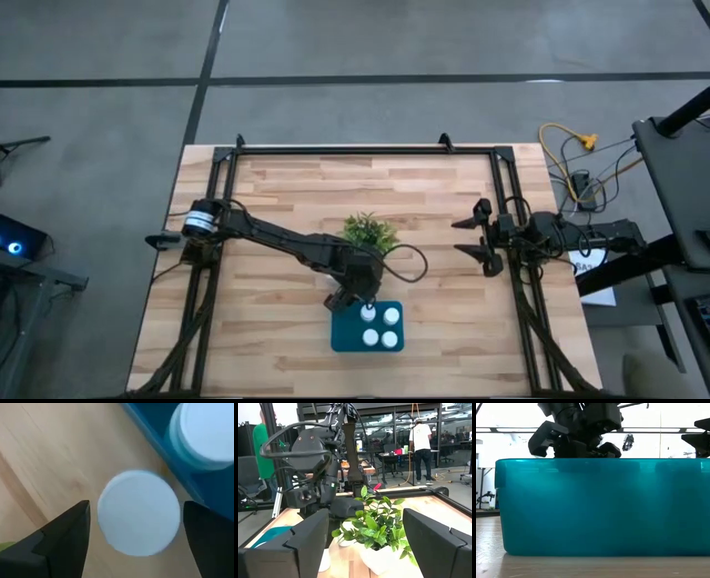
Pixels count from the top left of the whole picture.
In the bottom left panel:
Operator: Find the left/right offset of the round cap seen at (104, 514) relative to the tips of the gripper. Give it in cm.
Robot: Left: 1.6 centimeters
